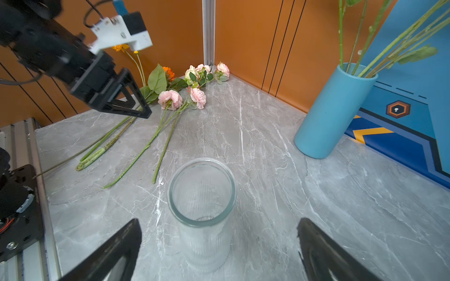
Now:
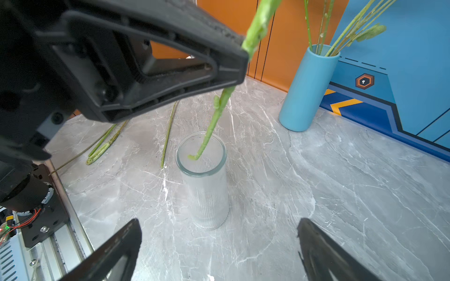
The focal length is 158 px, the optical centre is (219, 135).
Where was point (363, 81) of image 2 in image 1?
[395, 109]
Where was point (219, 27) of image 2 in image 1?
moved
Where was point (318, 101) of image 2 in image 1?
[344, 127]
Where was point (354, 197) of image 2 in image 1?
[386, 251]
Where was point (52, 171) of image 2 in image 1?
[38, 174]
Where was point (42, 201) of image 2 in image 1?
[17, 210]
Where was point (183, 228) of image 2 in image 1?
[172, 266]
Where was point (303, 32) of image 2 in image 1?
[328, 48]
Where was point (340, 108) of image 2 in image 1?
[365, 136]
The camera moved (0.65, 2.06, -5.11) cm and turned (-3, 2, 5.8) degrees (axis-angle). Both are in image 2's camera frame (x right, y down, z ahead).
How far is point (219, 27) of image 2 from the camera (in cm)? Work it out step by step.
In image 1: it moved, so can't triangulate
Depth by eye: about 6.5 cm
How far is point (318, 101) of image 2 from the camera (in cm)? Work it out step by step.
In image 1: (344, 127)
Lens distortion: small
With the camera's turn undone = (344, 127) rotated by (3, -2, -5.8) degrees = (334, 107)
Shift in x = 334 - 318 = 16 px
Pixels from centre = 334 - 219 = 115 px
Depth = (focal length * move right - pixels from centre * move ahead) / shift = (158 * 0.65 - 115 * (-5.11)) / 16 = (102.7 - (-587.65)) / 16 = 690.35 / 16 = 43.1 cm
